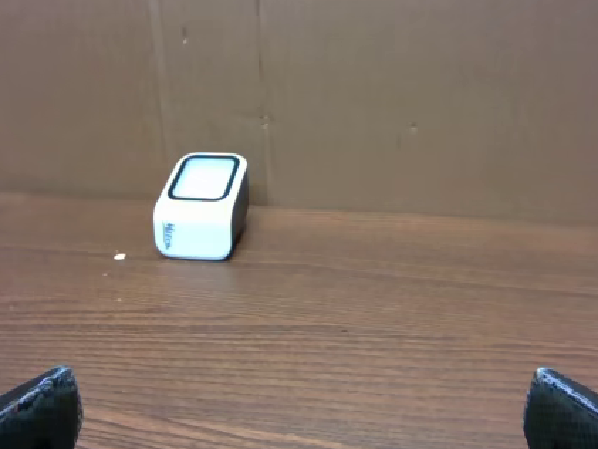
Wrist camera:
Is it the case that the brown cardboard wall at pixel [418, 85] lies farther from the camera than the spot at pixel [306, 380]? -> Yes.
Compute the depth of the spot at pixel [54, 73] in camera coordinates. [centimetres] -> 64.5 centimetres.
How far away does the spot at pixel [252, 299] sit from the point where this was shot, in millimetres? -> 451 millimetres.
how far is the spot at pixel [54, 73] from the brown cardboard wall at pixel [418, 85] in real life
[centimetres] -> 49.9 centimetres.
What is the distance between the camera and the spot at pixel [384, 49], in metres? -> 0.553 metres.
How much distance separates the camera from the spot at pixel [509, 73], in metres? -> 0.538 metres.
